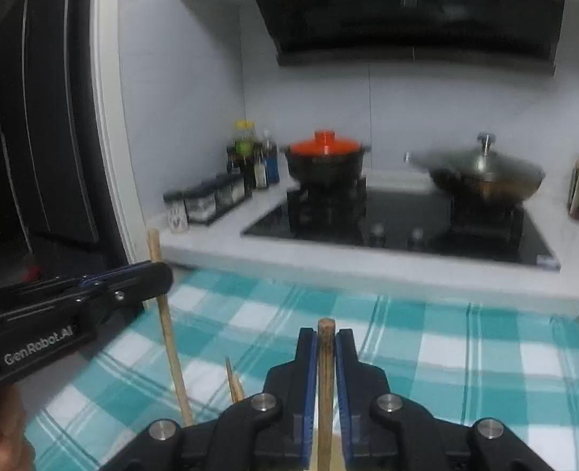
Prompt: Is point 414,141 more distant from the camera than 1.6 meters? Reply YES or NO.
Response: NO

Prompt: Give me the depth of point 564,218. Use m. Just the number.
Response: 0.730

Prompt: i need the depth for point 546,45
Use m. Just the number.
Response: 0.584

